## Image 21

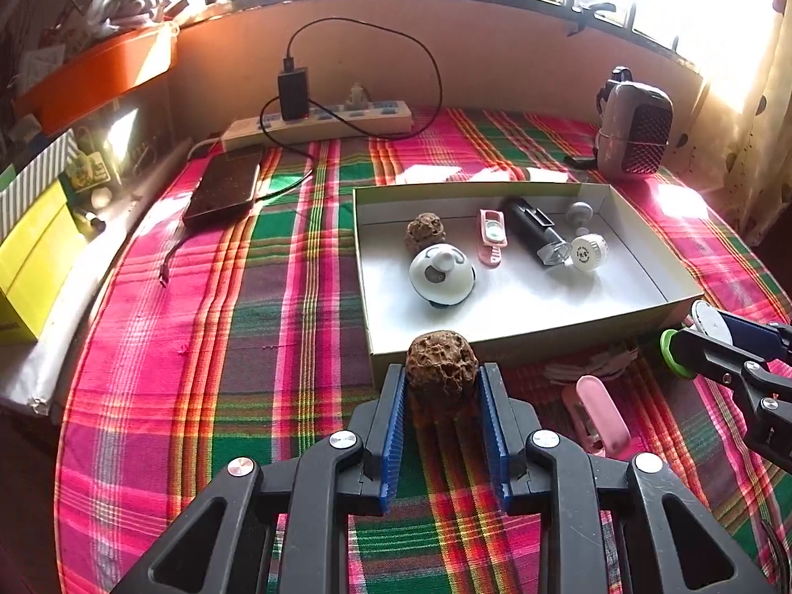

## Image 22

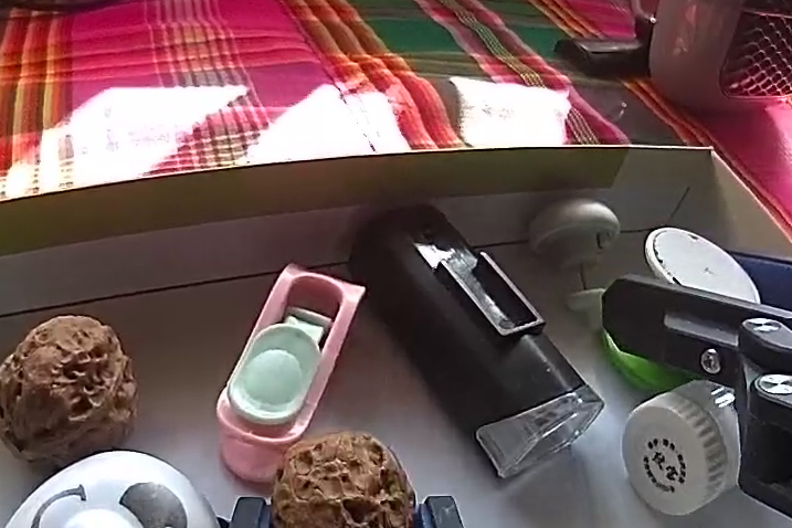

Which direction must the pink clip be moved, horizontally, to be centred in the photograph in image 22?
right
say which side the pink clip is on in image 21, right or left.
right
